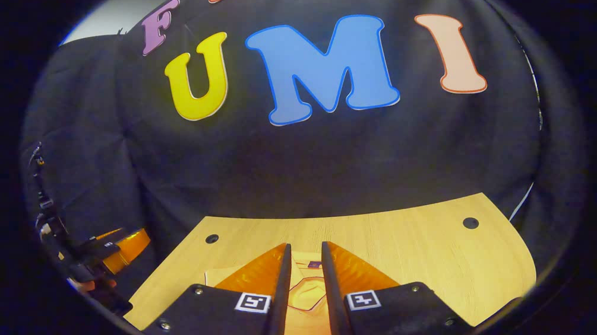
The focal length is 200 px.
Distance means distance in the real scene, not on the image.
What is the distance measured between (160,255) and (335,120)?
1147mm

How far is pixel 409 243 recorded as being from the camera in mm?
401

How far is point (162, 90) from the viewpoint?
53.8 cm

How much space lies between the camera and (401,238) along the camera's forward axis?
1.409 feet

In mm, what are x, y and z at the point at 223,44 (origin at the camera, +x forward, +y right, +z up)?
(434, -233, 423)

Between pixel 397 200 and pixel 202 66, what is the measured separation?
79.9 cm

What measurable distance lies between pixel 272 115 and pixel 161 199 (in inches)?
27.90

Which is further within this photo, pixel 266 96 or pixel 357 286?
pixel 266 96

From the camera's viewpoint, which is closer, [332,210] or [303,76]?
[303,76]

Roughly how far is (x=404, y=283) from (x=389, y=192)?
0.32m

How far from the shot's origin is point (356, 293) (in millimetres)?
67

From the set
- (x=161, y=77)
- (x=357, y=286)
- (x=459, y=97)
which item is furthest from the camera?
(x=161, y=77)

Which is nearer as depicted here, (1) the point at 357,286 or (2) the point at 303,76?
(1) the point at 357,286

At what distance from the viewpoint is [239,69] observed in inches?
18.14

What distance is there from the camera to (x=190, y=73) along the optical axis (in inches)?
19.39

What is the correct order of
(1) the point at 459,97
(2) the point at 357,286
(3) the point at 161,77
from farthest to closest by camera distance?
(3) the point at 161,77 → (1) the point at 459,97 → (2) the point at 357,286

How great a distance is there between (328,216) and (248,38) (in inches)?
27.13

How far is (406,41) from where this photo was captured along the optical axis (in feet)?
1.10

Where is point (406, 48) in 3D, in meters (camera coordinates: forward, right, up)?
(0.346, 0.279, 0.355)

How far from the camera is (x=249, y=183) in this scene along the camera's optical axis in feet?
2.03

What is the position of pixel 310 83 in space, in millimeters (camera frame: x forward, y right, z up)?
(446, 31, 246)

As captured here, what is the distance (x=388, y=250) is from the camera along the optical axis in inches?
16.01
